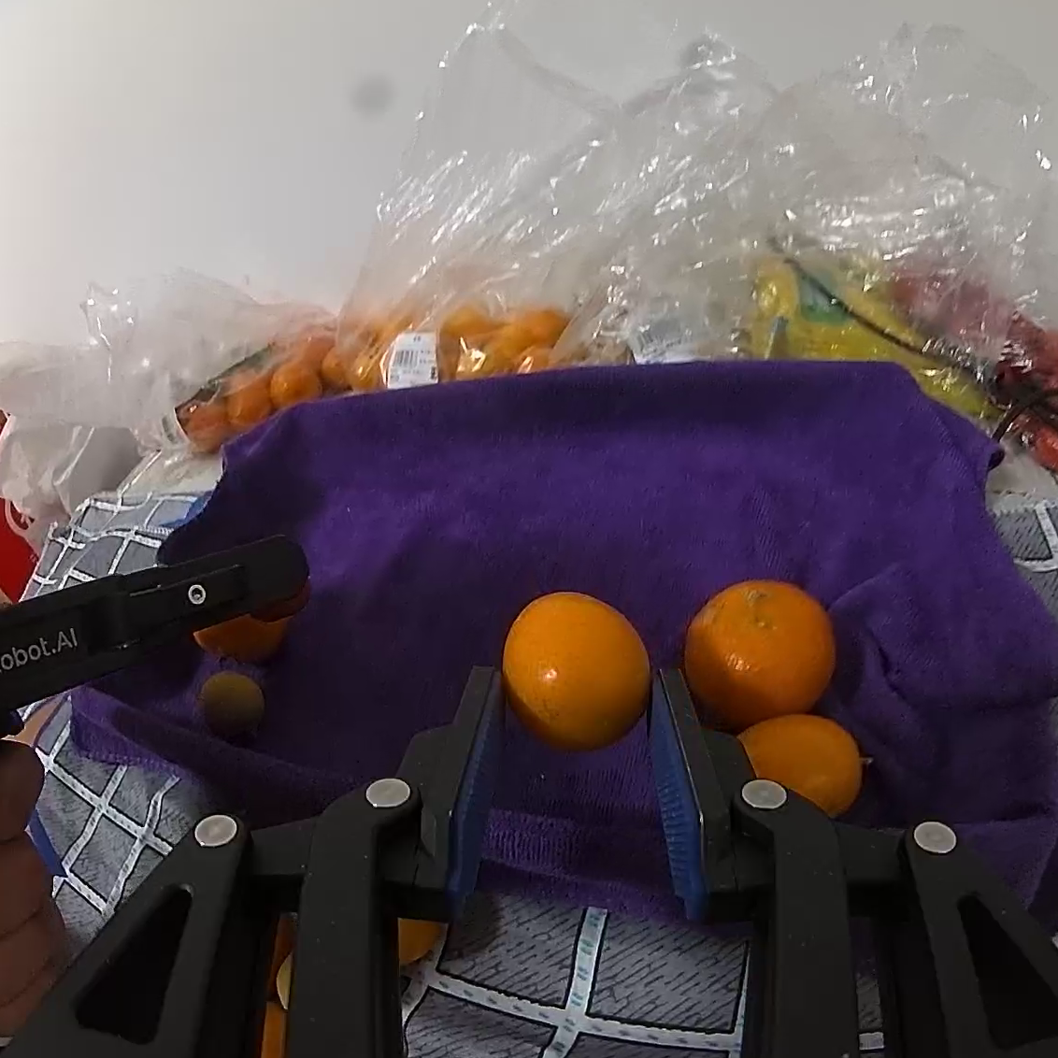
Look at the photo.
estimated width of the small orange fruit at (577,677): 3.0 cm.
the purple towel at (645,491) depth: 23.8 cm.
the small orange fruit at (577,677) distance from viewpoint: 11.0 cm.
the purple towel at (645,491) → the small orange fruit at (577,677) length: 14.0 cm.
